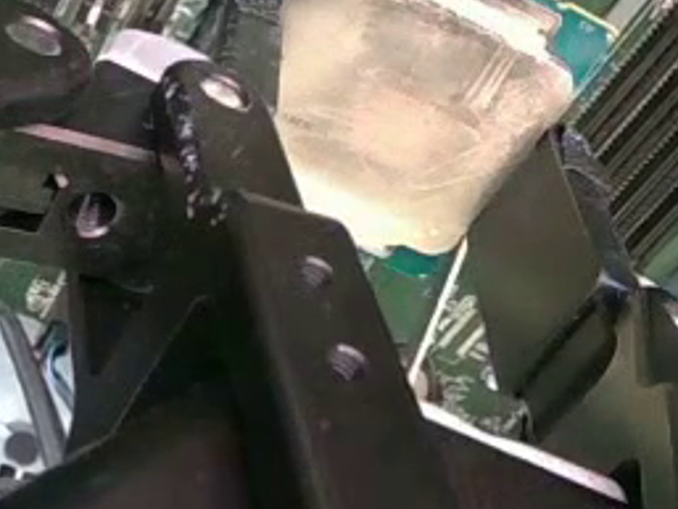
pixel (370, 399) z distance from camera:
8 cm
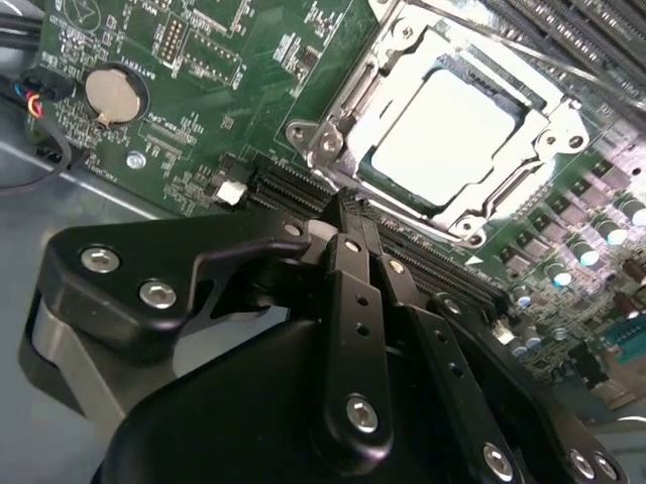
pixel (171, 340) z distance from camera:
7 cm
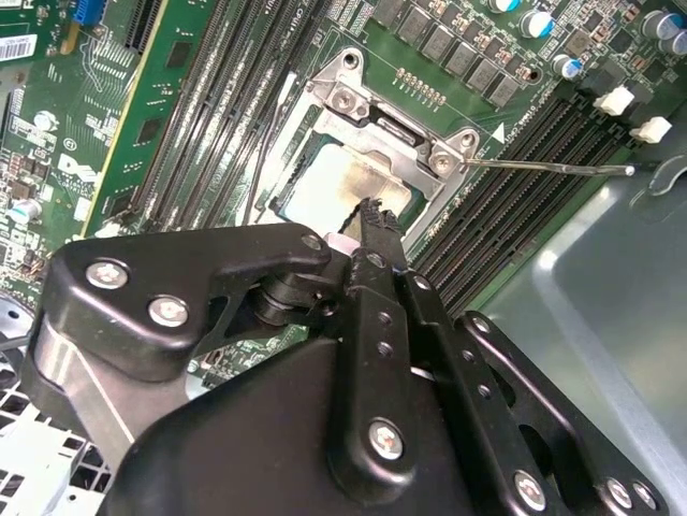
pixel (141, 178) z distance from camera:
17 cm
